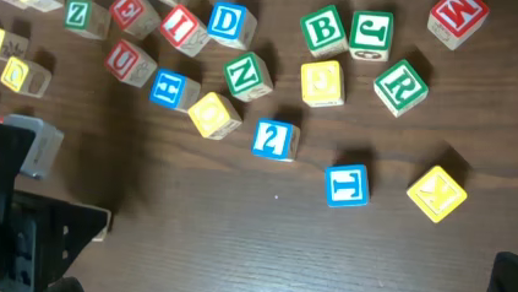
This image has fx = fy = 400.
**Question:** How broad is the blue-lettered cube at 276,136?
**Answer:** approx. 3 centimeters

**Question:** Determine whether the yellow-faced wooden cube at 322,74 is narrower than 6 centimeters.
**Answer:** yes

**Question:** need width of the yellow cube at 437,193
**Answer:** approx. 3 centimeters

